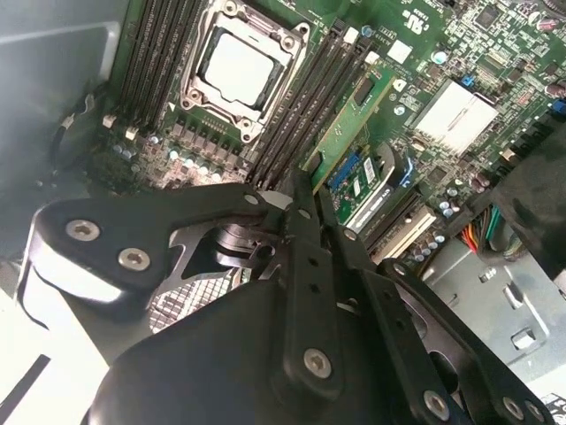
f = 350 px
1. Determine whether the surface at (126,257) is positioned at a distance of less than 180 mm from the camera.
Yes
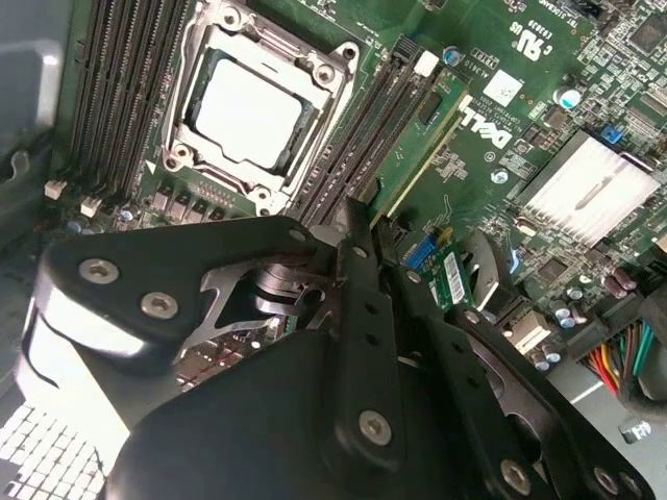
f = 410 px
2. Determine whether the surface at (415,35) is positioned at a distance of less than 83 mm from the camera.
No
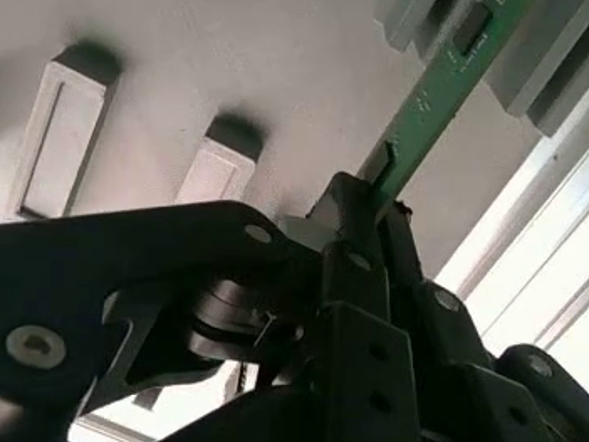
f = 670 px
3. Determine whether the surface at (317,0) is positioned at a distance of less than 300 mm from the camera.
Yes
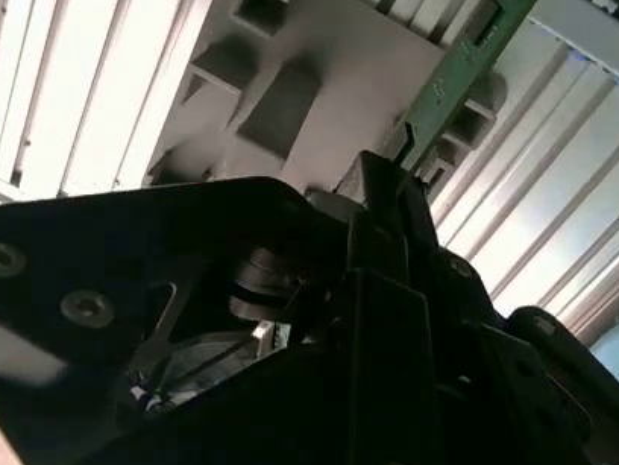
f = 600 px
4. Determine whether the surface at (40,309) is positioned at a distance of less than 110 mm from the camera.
Yes
